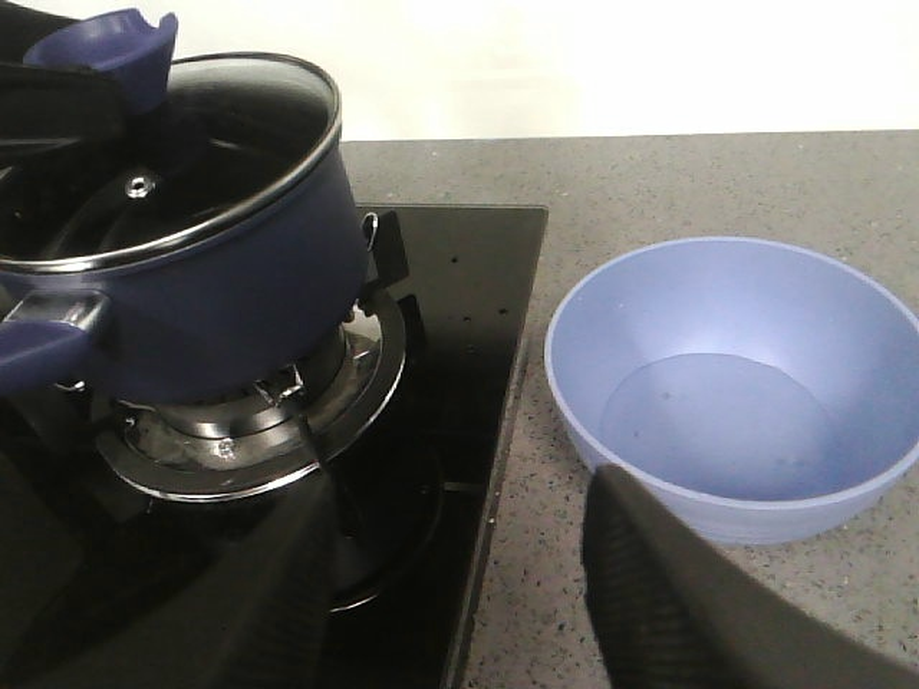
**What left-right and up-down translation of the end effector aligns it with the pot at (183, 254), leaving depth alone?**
10.2 centimetres to the left / 0.6 centimetres up

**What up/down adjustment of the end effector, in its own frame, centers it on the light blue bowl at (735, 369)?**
7.1 centimetres down

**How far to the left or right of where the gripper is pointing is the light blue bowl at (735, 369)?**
13.7 centimetres to the right

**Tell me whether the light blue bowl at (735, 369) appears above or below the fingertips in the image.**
above

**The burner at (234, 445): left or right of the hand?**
left

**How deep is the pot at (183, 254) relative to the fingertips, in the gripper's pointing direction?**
approx. 15.5 centimetres

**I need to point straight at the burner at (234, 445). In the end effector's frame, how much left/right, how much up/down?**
11.5 centimetres to the left / 11.1 centimetres down

